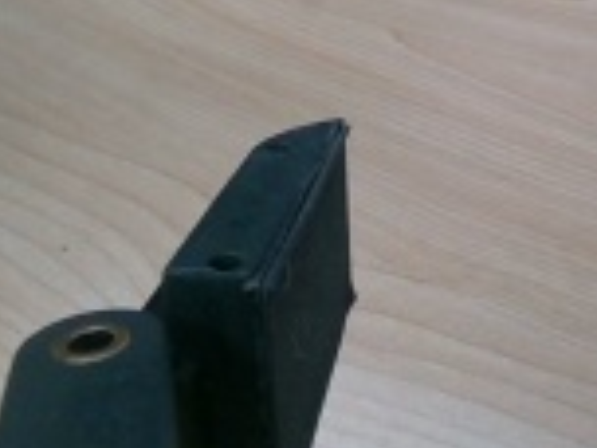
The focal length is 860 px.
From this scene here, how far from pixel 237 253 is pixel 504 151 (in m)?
0.200

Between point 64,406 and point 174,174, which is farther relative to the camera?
point 174,174

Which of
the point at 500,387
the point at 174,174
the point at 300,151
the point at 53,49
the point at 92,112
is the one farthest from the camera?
the point at 53,49

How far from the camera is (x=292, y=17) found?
341mm

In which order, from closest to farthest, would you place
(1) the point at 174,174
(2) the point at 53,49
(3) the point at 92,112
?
(1) the point at 174,174 → (3) the point at 92,112 → (2) the point at 53,49

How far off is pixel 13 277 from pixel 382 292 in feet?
0.370

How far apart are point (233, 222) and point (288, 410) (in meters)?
0.018

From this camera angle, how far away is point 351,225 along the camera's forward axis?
258 mm

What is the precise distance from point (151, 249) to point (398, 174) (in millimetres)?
77

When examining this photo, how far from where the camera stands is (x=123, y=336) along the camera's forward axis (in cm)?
7.4

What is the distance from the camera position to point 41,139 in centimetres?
32.2

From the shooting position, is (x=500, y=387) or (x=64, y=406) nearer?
(x=64, y=406)

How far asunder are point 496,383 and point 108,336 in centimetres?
15.4

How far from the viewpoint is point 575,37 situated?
0.292m

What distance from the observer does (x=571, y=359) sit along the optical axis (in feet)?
0.688

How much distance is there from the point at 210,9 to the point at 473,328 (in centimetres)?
19.4

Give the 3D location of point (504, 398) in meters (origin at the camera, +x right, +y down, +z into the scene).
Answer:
(0.050, 0.043, 0.208)

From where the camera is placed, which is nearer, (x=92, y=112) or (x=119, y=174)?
(x=119, y=174)

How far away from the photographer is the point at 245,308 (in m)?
0.074

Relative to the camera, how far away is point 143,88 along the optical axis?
12.99 inches

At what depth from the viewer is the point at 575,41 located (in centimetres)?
29.1

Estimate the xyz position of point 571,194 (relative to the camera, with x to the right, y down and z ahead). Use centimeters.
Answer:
(8.1, -0.8, 24.5)

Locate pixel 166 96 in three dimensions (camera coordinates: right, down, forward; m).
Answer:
(-0.046, -0.047, 0.323)
